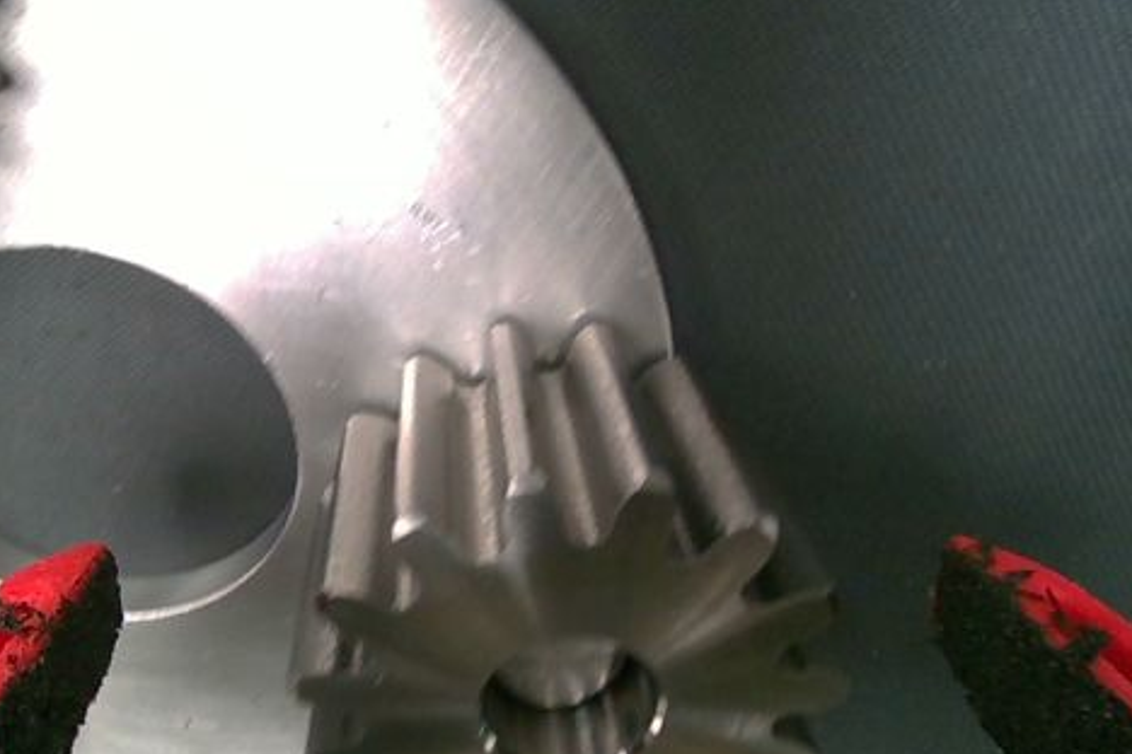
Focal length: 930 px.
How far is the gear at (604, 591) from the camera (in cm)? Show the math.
Physical size ≈ 4.1 cm
Opposite edges: (312, 632), (767, 569)
Size in pixels = √((767 - 312)² + (632 - 569)²) = 459 px
Depth = focal length · physical size / size in pixels = 930 · 4.1 / 459 = 8.3 cm
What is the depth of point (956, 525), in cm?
12.1
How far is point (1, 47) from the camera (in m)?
0.090
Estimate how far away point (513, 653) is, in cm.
8.2
